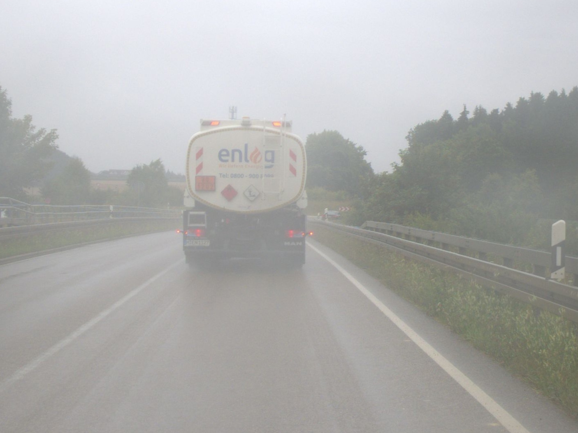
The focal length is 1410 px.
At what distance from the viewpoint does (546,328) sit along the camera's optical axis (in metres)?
13.0

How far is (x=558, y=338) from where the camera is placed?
12.4m

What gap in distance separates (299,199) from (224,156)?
65.4 inches

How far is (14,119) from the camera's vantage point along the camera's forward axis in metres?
60.8

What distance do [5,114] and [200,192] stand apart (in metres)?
35.2

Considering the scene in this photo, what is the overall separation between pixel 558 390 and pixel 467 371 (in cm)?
154

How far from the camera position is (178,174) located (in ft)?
89.7

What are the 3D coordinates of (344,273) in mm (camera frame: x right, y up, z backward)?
(1085, -1105, -27383)

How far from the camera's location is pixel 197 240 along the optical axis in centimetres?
2711

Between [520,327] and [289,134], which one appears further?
[289,134]

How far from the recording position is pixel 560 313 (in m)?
12.9

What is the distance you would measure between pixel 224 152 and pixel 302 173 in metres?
1.58

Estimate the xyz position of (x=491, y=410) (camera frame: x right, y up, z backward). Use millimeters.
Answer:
(1407, -1340, -9818)

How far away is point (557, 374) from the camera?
11.0 metres

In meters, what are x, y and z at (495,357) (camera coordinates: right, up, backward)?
(1.91, -1.30, -13.06)

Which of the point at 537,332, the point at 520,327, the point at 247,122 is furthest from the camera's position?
the point at 247,122

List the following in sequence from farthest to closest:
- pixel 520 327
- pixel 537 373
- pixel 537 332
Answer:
pixel 520 327 → pixel 537 332 → pixel 537 373

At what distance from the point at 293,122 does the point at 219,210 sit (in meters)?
2.24

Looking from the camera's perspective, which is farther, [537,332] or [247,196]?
[247,196]

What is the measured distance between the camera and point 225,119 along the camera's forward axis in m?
27.4

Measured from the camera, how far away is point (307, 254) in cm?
2731

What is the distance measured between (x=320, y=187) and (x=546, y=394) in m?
16.9
